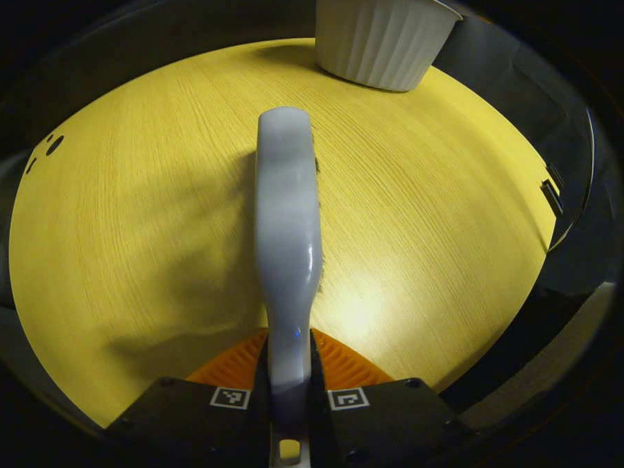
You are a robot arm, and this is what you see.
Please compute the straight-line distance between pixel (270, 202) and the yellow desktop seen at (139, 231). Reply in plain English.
Going straight from pixel (270, 202) to the yellow desktop seen at (139, 231) covers 11.8 cm.
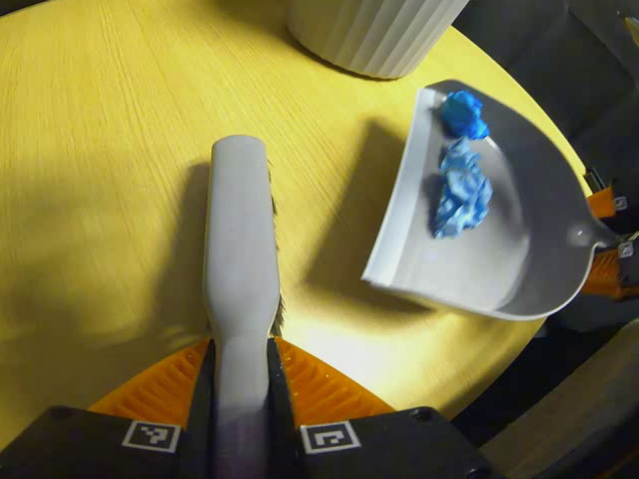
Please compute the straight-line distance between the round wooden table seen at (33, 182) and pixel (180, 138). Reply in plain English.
Going straight from the round wooden table seen at (33, 182) to pixel (180, 138) covers 11.1 cm.
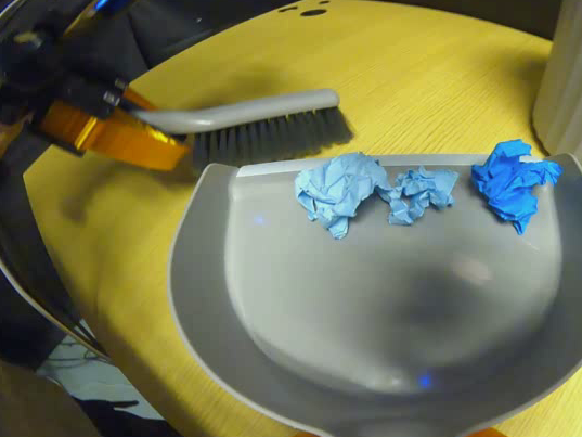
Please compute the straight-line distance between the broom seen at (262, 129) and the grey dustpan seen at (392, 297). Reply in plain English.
Going straight from the broom seen at (262, 129) to the grey dustpan seen at (392, 297) covers 16.5 cm.
